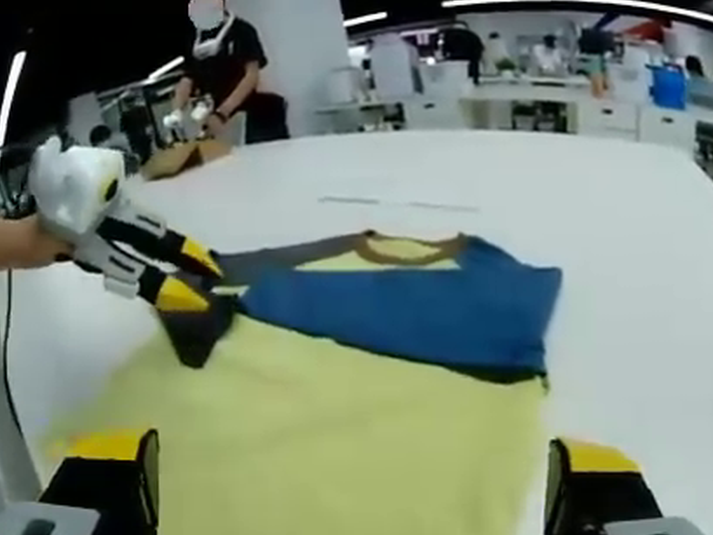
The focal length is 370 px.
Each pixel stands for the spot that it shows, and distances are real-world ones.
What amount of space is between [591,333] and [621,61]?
7.284 feet

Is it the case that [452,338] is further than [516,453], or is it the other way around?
[452,338]

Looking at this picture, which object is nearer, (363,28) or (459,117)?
(459,117)

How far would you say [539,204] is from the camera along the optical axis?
479mm

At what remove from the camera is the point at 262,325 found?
32.5 centimetres

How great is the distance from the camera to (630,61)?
4.781 ft

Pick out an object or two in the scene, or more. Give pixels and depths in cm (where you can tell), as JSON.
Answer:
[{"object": "garment", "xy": [398, 309], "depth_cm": 31.2}, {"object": "yellow template", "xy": [328, 499], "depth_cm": 16.9}, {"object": "person", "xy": [227, 63], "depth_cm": 140.9}, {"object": "white table", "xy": [675, 272]}]

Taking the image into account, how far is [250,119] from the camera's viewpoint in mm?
1598

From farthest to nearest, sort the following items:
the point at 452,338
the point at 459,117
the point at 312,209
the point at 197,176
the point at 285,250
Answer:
1. the point at 459,117
2. the point at 197,176
3. the point at 312,209
4. the point at 285,250
5. the point at 452,338

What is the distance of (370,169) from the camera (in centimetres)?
75.5

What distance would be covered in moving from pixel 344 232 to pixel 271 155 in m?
0.75

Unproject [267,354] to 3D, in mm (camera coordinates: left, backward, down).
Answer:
(69, -277, 68)

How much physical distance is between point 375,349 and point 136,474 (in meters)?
0.22

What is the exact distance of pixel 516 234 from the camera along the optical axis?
1.363ft

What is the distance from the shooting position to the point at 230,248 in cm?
51.8

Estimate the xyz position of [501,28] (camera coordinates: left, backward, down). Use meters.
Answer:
(-2.326, -4.670, -3.781)

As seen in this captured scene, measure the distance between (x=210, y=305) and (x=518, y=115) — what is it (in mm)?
4941

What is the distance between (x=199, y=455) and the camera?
0.670 feet
